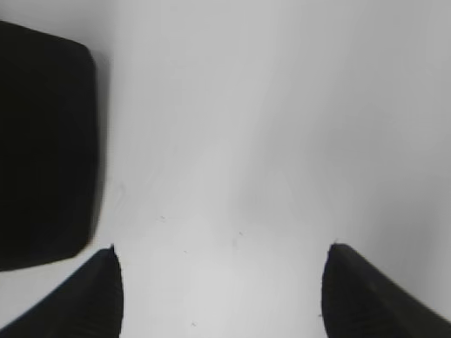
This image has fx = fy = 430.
Gripper pointing at the bag at x=16, y=138 with under 5 centimeters of offset from its axis? Return JSON.
=> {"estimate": false}
Along the approach axis only, how far from the fingertips to the bag at x=16, y=138, in centimetres? Return JSON.
=> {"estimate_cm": 13.1}
